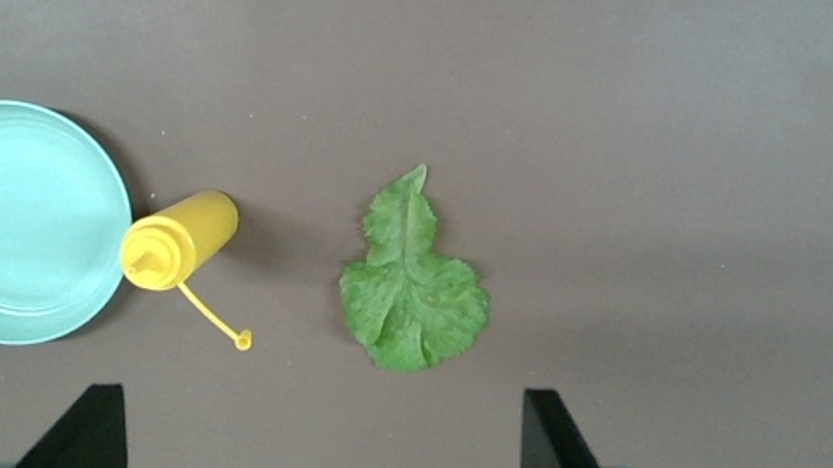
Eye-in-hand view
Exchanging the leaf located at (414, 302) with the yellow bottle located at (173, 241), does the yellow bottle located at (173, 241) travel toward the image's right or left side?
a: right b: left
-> a
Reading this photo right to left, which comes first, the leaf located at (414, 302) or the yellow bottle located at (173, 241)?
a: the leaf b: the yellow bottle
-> a
